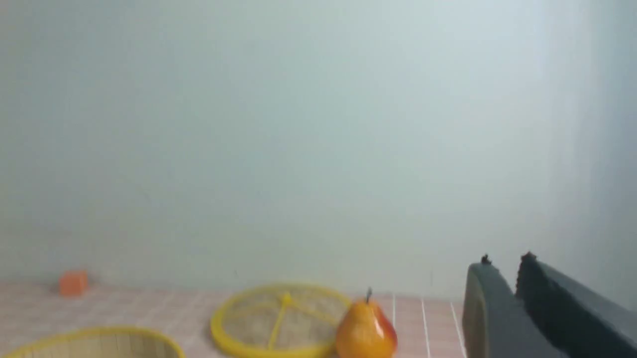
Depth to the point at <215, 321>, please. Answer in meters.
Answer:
About 0.626 m.
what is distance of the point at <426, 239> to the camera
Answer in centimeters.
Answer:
About 70.2 cm.
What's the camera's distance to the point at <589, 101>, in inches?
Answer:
About 24.8 in.
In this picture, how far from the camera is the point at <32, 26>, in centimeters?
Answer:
About 69.4 cm.
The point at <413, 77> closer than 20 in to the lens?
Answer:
No.
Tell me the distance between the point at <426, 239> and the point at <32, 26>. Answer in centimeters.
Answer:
About 69.2 cm.
